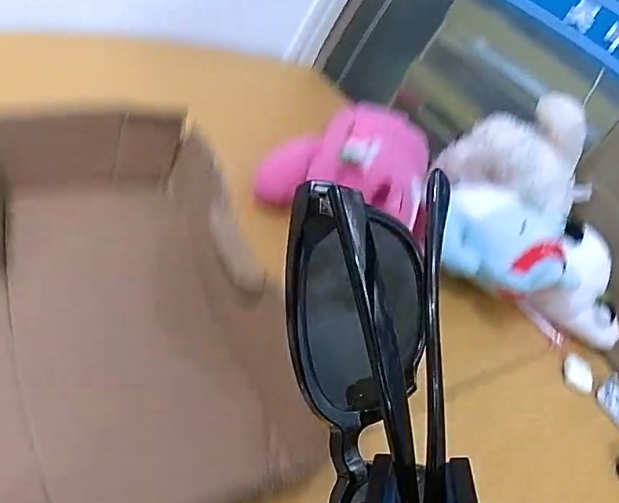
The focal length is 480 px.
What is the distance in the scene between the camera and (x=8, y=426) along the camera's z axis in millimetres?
238

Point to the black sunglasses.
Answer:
(356, 300)

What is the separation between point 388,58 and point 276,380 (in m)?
0.808

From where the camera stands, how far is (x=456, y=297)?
543 mm

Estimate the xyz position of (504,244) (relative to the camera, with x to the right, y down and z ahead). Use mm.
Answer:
(203, -11, 482)

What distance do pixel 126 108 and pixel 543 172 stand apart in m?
0.482

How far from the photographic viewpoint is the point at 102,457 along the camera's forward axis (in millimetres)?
251

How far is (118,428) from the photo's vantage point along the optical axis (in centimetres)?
27.1

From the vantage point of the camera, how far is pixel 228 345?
355 mm

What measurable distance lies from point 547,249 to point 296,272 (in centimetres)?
42.8

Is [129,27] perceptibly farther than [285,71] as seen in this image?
No

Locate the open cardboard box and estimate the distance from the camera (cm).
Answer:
(89, 300), 33.4 cm

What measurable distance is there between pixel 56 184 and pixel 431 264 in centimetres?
39.6

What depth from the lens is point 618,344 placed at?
59.1 cm

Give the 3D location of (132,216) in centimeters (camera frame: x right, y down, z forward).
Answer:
(-16.1, -3.5, 41.8)

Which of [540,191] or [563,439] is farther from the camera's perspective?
[540,191]

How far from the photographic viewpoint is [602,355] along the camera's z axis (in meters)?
0.605

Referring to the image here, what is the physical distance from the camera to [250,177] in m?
0.554

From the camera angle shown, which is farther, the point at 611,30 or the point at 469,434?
the point at 611,30
